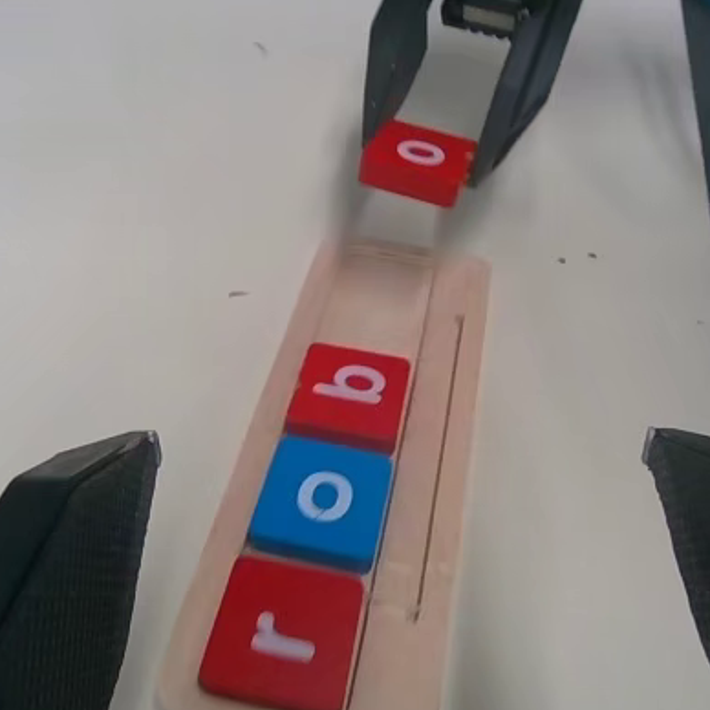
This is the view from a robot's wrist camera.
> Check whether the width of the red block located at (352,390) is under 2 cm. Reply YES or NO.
NO
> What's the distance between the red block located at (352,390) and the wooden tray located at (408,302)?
approximately 5.1 cm
